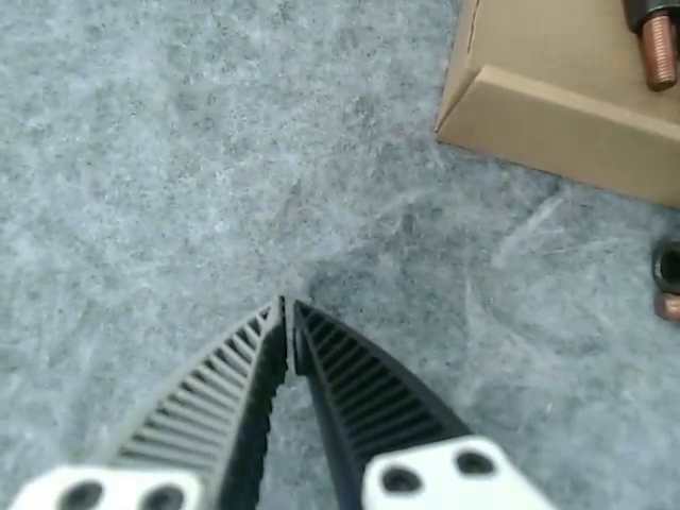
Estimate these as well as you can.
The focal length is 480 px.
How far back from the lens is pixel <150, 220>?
about 0.160 m
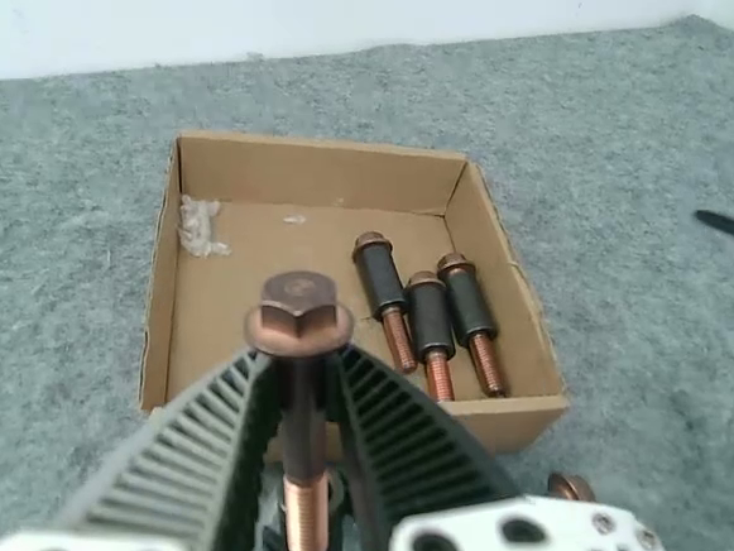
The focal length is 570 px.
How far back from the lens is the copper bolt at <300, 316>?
about 0.101 m
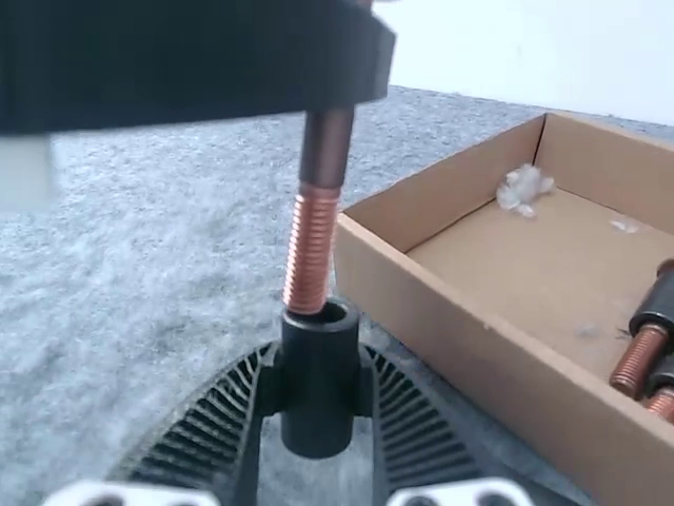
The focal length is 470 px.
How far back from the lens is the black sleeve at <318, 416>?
about 0.111 m
